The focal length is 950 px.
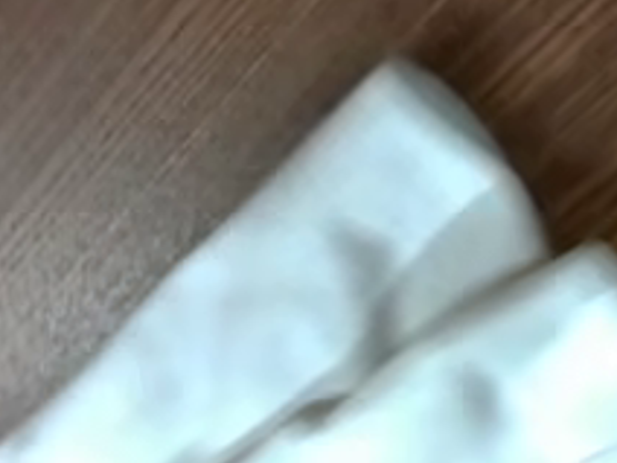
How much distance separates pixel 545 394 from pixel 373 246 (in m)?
0.04

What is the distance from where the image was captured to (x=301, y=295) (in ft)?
0.63

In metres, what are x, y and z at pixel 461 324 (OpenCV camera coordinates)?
(0.030, 0.018, 0.182)

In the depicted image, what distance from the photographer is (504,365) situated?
0.18 m

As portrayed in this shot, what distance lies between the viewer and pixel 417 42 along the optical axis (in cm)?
16.7

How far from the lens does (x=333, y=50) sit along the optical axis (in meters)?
0.17

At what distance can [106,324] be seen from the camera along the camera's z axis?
214mm

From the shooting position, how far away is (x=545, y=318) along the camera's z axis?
173 millimetres

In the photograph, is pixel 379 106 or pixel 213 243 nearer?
pixel 379 106

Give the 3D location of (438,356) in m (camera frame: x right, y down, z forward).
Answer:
(0.026, 0.024, 0.186)

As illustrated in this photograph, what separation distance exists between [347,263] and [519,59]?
53 millimetres

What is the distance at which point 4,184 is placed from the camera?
0.21 meters

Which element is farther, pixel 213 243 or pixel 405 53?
pixel 213 243

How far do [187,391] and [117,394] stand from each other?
0.02 m

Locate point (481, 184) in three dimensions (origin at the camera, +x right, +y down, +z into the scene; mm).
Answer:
(32, -9, 171)

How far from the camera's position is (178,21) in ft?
0.60

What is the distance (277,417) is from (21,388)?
0.06 meters

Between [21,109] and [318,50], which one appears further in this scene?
[21,109]

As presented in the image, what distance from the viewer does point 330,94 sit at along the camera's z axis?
0.580ft

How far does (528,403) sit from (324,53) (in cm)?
7.7
